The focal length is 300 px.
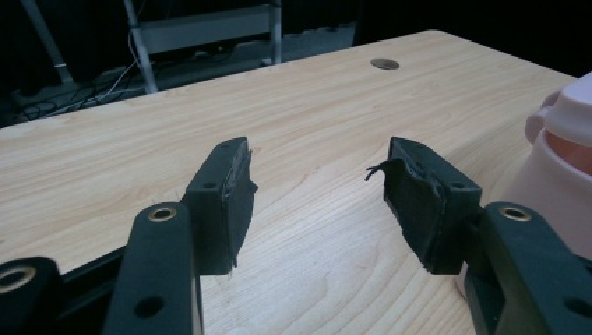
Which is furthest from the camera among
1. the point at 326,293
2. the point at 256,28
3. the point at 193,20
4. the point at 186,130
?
the point at 256,28

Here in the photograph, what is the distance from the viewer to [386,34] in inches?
56.43

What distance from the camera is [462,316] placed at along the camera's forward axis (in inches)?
8.15

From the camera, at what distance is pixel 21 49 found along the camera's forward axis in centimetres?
156.2

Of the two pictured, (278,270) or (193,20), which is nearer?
(278,270)

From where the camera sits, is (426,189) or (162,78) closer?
(426,189)

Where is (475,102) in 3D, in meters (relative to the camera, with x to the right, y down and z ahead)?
(0.257, -0.094, 0.432)

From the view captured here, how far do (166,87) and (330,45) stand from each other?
4.051ft

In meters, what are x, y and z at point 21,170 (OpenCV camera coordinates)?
(-0.271, 0.003, 0.296)

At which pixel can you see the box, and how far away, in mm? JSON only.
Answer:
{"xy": [552, 173], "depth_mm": 138}

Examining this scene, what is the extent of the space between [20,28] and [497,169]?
6.987 ft

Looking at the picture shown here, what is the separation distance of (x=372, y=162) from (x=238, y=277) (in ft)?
0.599

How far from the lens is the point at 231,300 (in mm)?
211

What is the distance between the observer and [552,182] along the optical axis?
139 millimetres

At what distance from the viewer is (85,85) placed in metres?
1.729

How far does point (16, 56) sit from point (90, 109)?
5.741 ft

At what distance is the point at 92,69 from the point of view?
5.873 feet

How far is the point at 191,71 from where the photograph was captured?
1911 millimetres
